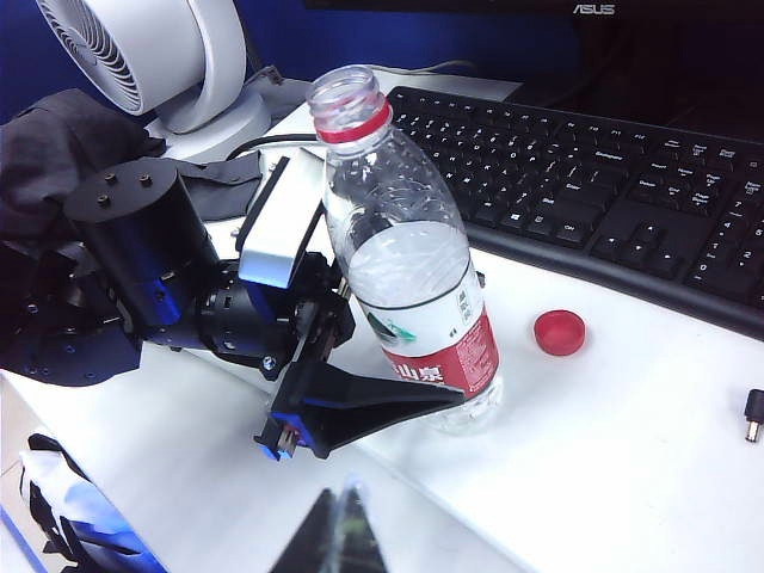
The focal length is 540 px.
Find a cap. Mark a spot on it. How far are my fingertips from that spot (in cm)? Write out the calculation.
Where the fingertips would meet: at (338, 496), depth ≈ 9.6 cm
Cap: at (560, 333), depth ≈ 36.4 cm
Ahead = object depth − fingertip depth = 36.4 − 9.6 = 26.8 cm
Right of the fingertips ≈ 12.4 cm
Down from the fingertips ≈ -0.4 cm
Straight-line distance = √(ahead² + right² + down²) = √(26.8² + 12.4² + (-0.4)²) = 29.5 cm
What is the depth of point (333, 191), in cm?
23.1
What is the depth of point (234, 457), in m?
0.42
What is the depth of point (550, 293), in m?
0.40
